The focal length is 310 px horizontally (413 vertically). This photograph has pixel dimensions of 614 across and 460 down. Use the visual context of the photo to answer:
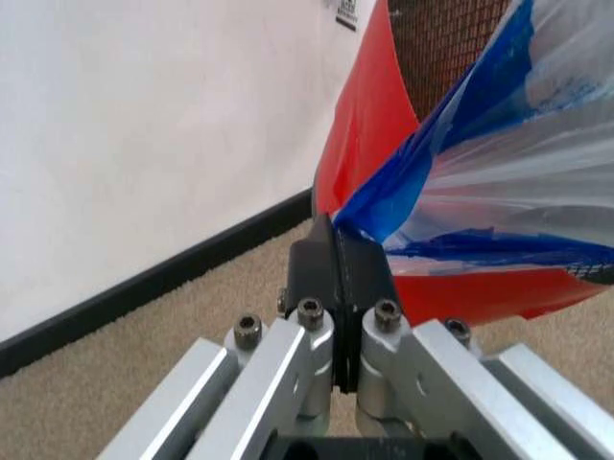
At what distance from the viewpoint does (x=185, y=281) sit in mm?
525

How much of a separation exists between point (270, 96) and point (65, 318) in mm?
404

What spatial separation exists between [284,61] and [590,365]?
1.579 ft

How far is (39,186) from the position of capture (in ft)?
1.222

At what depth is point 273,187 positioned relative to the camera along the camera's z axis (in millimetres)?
514

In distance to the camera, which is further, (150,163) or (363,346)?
(150,163)

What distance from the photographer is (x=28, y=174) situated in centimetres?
36.2

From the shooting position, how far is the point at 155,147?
0.405m

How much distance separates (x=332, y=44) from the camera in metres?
0.418

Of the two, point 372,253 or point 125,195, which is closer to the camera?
point 372,253

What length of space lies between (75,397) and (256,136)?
387mm

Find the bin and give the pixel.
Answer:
[450,49]

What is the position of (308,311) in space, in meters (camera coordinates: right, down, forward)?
(0.001, 0.017, 0.090)

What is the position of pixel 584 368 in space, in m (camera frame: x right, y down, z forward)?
(0.343, 0.124, 0.378)

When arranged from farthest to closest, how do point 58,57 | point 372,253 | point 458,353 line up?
point 58,57
point 372,253
point 458,353

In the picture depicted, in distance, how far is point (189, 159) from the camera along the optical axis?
0.432 meters

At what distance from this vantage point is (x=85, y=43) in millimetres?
324

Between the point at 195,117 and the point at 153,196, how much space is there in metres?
0.108
